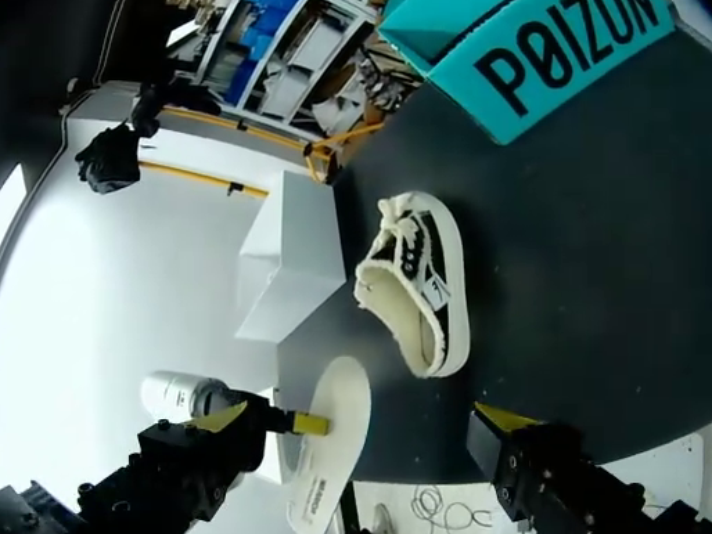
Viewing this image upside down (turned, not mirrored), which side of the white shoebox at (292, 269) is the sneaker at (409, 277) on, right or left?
Left
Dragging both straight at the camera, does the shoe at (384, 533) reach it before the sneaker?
No
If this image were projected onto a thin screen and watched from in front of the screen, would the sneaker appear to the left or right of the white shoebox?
Right
